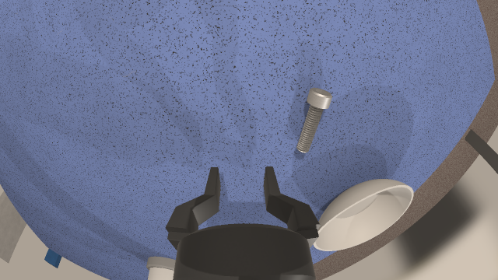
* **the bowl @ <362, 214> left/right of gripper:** Right
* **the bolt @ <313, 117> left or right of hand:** Right
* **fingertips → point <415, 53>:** 0.176 meters
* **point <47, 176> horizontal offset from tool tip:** Left by 0.278 meters
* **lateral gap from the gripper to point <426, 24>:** Right by 0.148 meters
